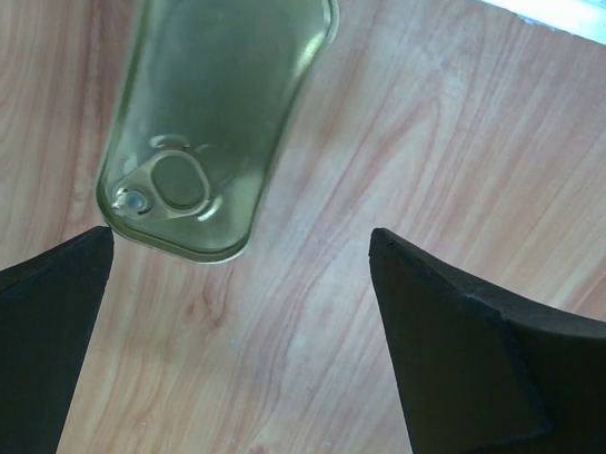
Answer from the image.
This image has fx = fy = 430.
### Give the straight-line distance between the gold tin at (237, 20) and the tool tip. (Unit: cm) Just the number.
7

